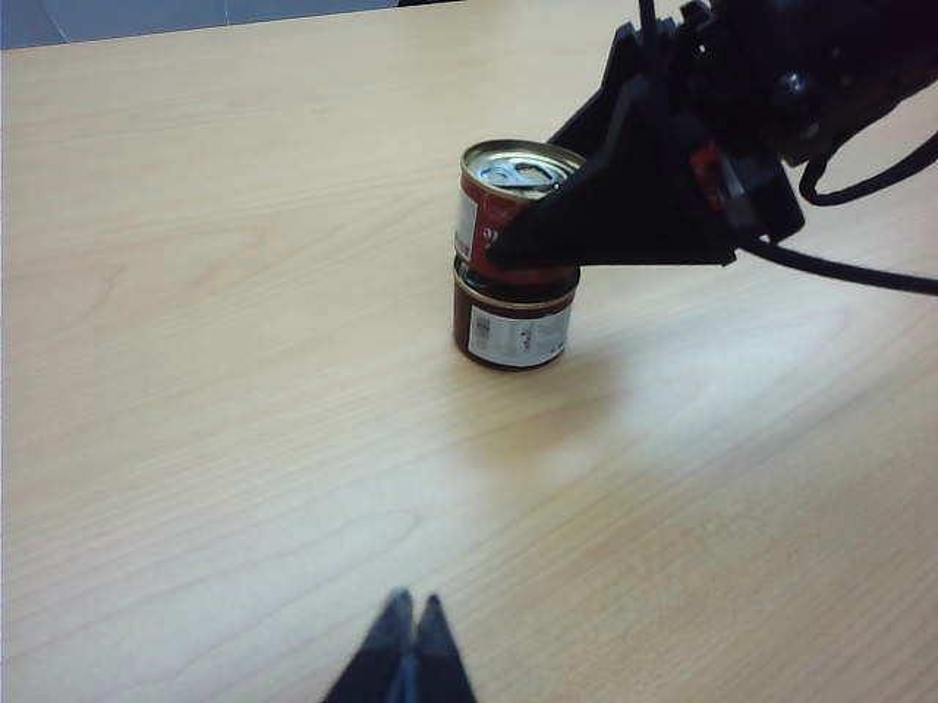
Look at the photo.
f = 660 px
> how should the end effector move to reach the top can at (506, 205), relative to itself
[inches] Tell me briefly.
0.7 inches to the right, 0.3 inches up and 6.8 inches forward.
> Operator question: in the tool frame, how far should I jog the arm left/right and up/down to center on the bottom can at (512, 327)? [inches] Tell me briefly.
Shift 0.8 inches to the right and 1.8 inches down.
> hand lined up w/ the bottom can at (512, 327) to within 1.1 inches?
no
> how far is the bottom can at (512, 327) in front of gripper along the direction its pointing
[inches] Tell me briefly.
7.1 inches forward.
